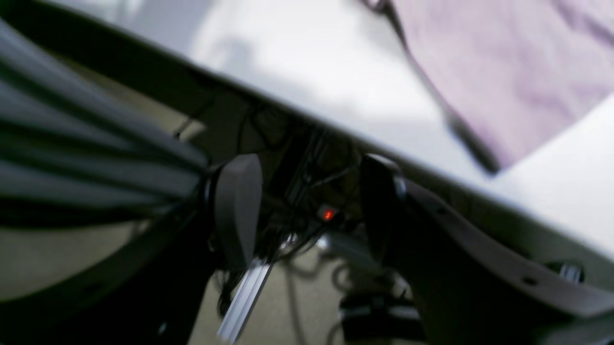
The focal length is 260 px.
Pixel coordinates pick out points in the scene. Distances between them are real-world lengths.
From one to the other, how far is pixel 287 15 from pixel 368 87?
0.078m

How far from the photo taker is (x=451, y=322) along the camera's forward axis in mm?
64

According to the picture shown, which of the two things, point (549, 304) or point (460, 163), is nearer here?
point (549, 304)

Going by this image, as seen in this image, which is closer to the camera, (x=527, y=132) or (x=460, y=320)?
(x=460, y=320)

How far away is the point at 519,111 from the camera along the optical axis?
174 mm

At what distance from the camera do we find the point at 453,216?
7.1 centimetres

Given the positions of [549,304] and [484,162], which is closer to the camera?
[549,304]

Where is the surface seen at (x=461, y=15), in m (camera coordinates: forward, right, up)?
(0.183, 0.107, 0.111)

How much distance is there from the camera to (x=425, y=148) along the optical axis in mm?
177

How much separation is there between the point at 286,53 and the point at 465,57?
124 mm

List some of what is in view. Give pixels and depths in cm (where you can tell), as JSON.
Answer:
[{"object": "red light", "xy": [327, 214]}, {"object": "T-shirt", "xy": [503, 71], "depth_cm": 17.8}, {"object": "table", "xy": [326, 71], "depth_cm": 18.3}]

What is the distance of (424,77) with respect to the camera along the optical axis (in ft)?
0.584

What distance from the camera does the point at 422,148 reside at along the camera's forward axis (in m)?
0.177

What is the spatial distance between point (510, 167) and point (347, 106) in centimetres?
11.4

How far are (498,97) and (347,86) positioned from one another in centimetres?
10.2

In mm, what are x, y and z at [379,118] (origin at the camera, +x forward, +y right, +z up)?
(180, 49, 38)

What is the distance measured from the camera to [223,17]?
0.194m

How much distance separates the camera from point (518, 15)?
7.11 inches
